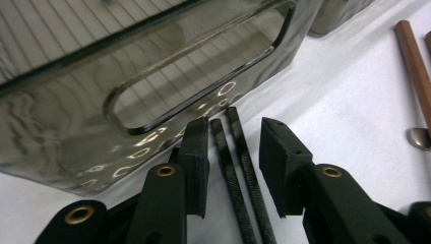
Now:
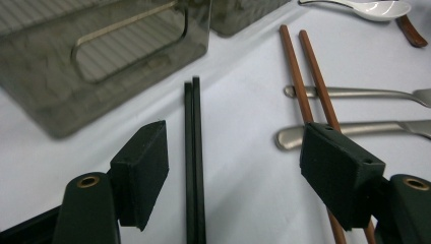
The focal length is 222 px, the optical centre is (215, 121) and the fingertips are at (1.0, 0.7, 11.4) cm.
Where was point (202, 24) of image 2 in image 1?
[303, 27]
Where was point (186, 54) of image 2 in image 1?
[267, 69]
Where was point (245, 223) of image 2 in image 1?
out of view
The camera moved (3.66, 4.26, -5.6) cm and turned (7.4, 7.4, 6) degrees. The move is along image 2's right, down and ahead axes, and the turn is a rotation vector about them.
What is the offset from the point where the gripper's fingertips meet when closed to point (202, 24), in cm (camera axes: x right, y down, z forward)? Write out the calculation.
Same point in image 1: (303, 27)
Lens distortion: small
Without the rotation = (303, 27) rotated by (-7.4, -7.4, -6) degrees = (260, 56)
Shift in x = 260 − 202 = 58 px
Pixels from centre = 260 − 215 = 45 px
Depth = (focal length × move right − pixels from centre × move ahead) / shift = (222 × 3.66 − 45 × (-5.6)) / 58 = (812.52 − (-252)) / 58 = 1064.52 / 58 = 18.4 cm
Right of the camera = (x − centre x) × depth / focal length = (202 − 215) × 18.4 / 222 = -1.1 cm
Down from the camera = (y − centre y) × depth / focal length = (24 − 121) × 18.4 / 222 = -8.0 cm
From the fingertips = (right, down, depth) − fingertips = (-1.1, -8.0, 18.4) − (1.0, 0.7, 11.4) = (-2.1, -8.7, 7.0) cm
Between the fingers? no
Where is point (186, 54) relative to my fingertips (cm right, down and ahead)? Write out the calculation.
Same point in image 1: (267, 69)
Lens distortion: small
Without the rotation = (267, 69) rotated by (-7.4, -7.4, -6) degrees = (233, 96)
Shift in x = 233 − 186 = 47 px
Pixels from centre = 233 − 215 = 18 px
Depth = (focal length × move right − pixels from centre × move ahead) / shift = (222 × 3.66 − 18 × (-5.6)) / 47 = (812.52 − (-100.8)) / 47 = 913.32 / 47 = 19.4 cm
Right of the camera = (x − centre x) × depth / focal length = (186 − 215) × 19.4 / 222 = -2.5 cm
Down from the camera = (y − centre y) × depth / focal length = (54 − 121) × 19.4 / 222 = -5.9 cm
From the fingertips = (right, down, depth) − fingertips = (-2.5, -5.9, 19.4) − (1.0, 0.7, 11.4) = (-3.5, -6.6, 8.0) cm
Between the fingers? no
